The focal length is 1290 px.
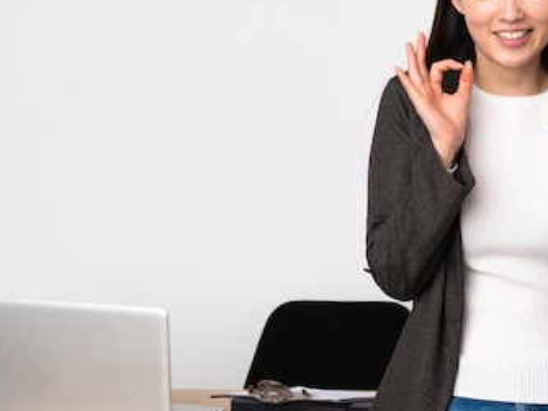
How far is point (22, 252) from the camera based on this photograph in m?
3.51

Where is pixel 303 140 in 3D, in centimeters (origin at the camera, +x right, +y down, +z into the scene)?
(8, -17, 344)

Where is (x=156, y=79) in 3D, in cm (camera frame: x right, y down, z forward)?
(-31, -34, 345)

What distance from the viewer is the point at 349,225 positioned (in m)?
3.46

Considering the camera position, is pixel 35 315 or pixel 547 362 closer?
pixel 547 362

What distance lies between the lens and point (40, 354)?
2.28m

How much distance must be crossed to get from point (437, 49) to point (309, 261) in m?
1.45

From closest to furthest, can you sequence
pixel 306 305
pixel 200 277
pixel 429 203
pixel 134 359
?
pixel 429 203, pixel 134 359, pixel 306 305, pixel 200 277

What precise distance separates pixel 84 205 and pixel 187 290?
358 mm

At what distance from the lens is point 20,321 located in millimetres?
2281

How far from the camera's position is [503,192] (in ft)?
6.33

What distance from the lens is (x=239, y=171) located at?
136 inches

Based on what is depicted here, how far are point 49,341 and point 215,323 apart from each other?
49.5 inches

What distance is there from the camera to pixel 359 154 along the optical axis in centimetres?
344

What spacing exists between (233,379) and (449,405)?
1714 mm

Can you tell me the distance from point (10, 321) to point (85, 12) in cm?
137

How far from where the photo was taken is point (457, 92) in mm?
1894

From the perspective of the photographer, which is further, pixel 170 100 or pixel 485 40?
pixel 170 100

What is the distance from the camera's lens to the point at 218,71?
135 inches

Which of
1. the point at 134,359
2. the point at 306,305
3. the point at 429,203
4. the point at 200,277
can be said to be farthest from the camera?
the point at 200,277

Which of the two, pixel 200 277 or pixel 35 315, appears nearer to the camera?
pixel 35 315

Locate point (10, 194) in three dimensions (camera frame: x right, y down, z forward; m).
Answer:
(-0.71, -0.03, 3.50)

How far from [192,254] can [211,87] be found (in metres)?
0.45
